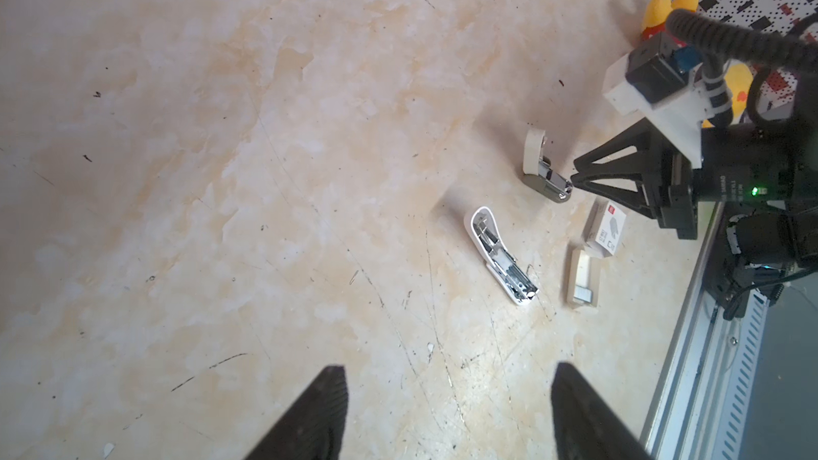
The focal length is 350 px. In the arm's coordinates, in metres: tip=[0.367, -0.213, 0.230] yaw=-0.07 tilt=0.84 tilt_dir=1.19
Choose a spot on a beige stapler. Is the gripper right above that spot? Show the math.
Beige stapler: pixel (542, 175)
Where the gripper would land: (360, 337)
Error right in the image ≈ 0.181 m
Error up in the image ≈ 0.150 m
Image right, in the arm's axes = (cos(yaw), sin(yaw)) = (cos(-0.07), sin(-0.07)) = (0.998, -0.070)
Image up, in the arm's axes = (-sin(yaw), cos(yaw)) = (0.070, 0.998)
Move = error right * image right + error up * image up = 0.181 * (0.998, -0.070) + 0.150 * (0.070, 0.998) = (0.191, 0.137) m
Target = tip + move = (0.367, -0.213) + (0.191, 0.137) = (0.558, -0.076) m
Distance to move = sqrt(0.191^2 + 0.137^2) = 0.235 m
Lined up (within 0.02 m)? 0.235 >= 0.02, so no
